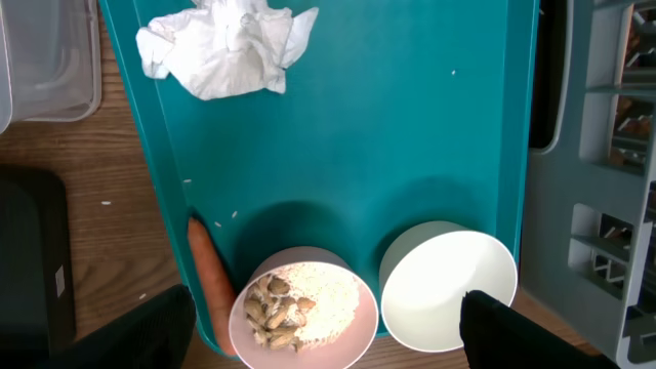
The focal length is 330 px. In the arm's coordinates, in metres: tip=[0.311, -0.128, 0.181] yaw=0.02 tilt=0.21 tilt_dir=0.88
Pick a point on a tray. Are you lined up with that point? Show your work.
Tray: pixel (363, 155)
Going straight down, the gripper lands at: (297, 161)
Error right in the picture ≈ 0.054 m
Error up in the picture ≈ 0.004 m
Picture right, in the arm's axes = (cos(yaw), sin(yaw)) = (cos(0.02), sin(0.02)) = (1.000, 0.020)
Picture up, in the arm's axes = (-sin(yaw), cos(yaw)) = (-0.020, 1.000)
Move = error right * picture right + error up * picture up = 0.054 * (1.000, 0.020) + 0.004 * (-0.020, 1.000) = (0.054, 0.005) m
Target = tip + move = (0.311, -0.128) + (0.054, 0.005) = (0.365, -0.123) m
Length of the move = sqrt(0.054^2 + 0.005^2) = 0.054 m
Lined up (within 0.02 m)? 0.054 >= 0.02, so no
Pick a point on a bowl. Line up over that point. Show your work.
Bowl: pixel (447, 260)
Going straight down, the gripper lands at: (297, 161)
Error right in the picture ≈ 0.133 m
Error up in the picture ≈ -0.093 m
Picture right, in the arm's axes = (cos(yaw), sin(yaw)) = (cos(0.02), sin(0.02)) = (1.000, 0.020)
Picture up, in the arm's axes = (-sin(yaw), cos(yaw)) = (-0.020, 1.000)
Move = error right * picture right + error up * picture up = 0.133 * (1.000, 0.020) + (-0.093) * (-0.020, 1.000) = (0.135, -0.090) m
Target = tip + move = (0.311, -0.128) + (0.135, -0.090) = (0.446, -0.218) m
Length of the move = sqrt(0.135^2 + (-0.090)^2) = 0.162 m
Already lined up (within 0.02 m)? 0.162 >= 0.02, so no
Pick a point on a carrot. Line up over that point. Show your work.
Carrot: pixel (215, 282)
Going straight down, the gripper lands at: (297, 161)
Error right in the picture ≈ -0.070 m
Error up in the picture ≈ -0.097 m
Picture right, in the arm's axes = (cos(yaw), sin(yaw)) = (cos(0.02), sin(0.02)) = (1.000, 0.020)
Picture up, in the arm's axes = (-sin(yaw), cos(yaw)) = (-0.020, 1.000)
Move = error right * picture right + error up * picture up = -0.070 * (1.000, 0.020) + (-0.097) * (-0.020, 1.000) = (-0.068, -0.098) m
Target = tip + move = (0.311, -0.128) + (-0.068, -0.098) = (0.243, -0.226) m
Length of the move = sqrt((-0.068)^2 + (-0.098)^2) = 0.119 m
Already lined up (within 0.02 m)? 0.119 >= 0.02, so no
